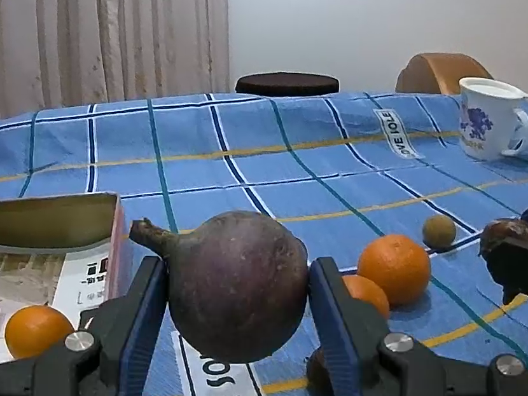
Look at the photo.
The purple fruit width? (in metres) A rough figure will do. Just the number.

0.04

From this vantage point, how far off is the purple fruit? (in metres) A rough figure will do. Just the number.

0.10

